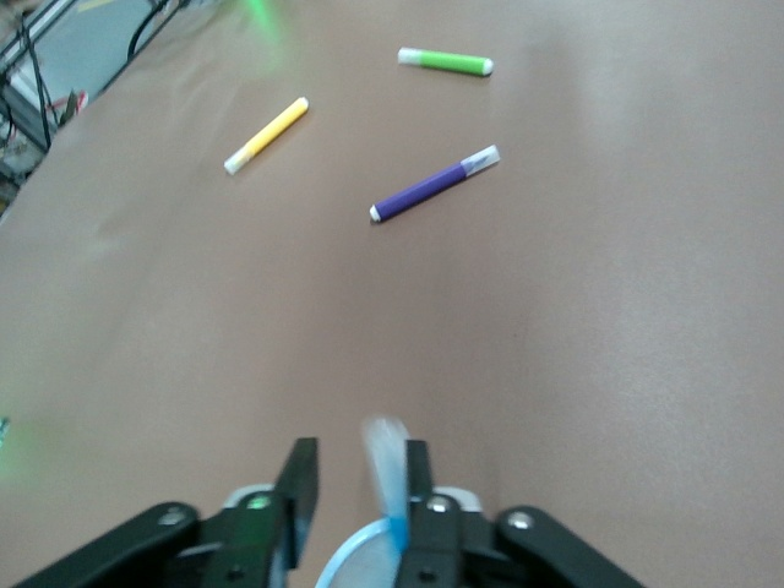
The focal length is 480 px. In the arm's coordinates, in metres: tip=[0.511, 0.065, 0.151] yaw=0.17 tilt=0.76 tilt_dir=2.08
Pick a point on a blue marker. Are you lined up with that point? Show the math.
Blue marker: pixel (390, 472)
Spot straight below the gripper: (454, 529)
Gap right in the image ≈ -0.010 m
Gap up in the image ≈ 0.013 m
Image right, in the arm's axes = (cos(yaw), sin(yaw)) = (cos(0.17), sin(0.17)) = (0.986, 0.169)
Image up, in the arm's axes = (-sin(yaw), cos(yaw)) = (-0.169, 0.986)
Move = gap right · image right + gap up · image up = -0.010 · (0.986, 0.169) + 0.013 · (-0.169, 0.986) = (-0.012, 0.011) m
Goal = tip + move = (0.511, 0.065) + (-0.012, 0.011) = (0.499, 0.076) m
Length of the move = √((-0.012)² + 0.011²) = 0.016 m
Lined up (within 0.02 m)? 0.016 < 0.02, so yes
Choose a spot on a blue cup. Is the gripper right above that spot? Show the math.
Blue cup: pixel (360, 556)
Spot straight below the gripper: (454, 529)
Gap right in the image ≈ -0.027 m
Gap up in the image ≈ -0.021 m
Image right, in the arm's axes = (cos(yaw), sin(yaw)) = (cos(0.17), sin(0.17)) = (0.986, 0.169)
Image up, in the arm's axes = (-sin(yaw), cos(yaw)) = (-0.169, 0.986)
Move = gap right · image right + gap up · image up = -0.027 · (0.986, 0.169) + (-0.021) · (-0.169, 0.986) = (-0.023, -0.025) m
Goal = tip + move = (0.511, 0.065) + (-0.023, -0.025) = (0.488, 0.040) m
Length of the move = √((-0.023)² + (-0.025)²) = 0.034 m
Lined up (within 0.02 m)? 0.034 ≥ 0.02, so no
